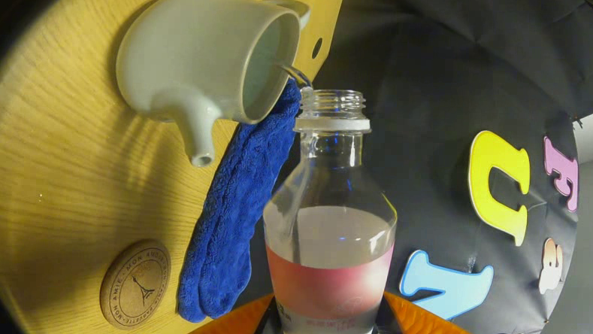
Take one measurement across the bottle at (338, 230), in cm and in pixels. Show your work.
Actual size ≈ 5.1 cm
Endpoints: (264, 230), (394, 230)
Size in the image = 394 - 264 = 130 px
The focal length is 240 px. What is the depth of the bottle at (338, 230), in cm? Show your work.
Depth = focal length × actual size / size in the image = 240 × 5.1 / 130 = 9.4 cm
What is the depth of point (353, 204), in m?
0.09
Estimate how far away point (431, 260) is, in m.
0.50
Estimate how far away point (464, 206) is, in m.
0.55
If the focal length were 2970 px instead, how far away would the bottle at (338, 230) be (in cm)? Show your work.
Depth = focal length × actual size / size in the image = 2970 × 5.1 / 130 = 116.5 cm
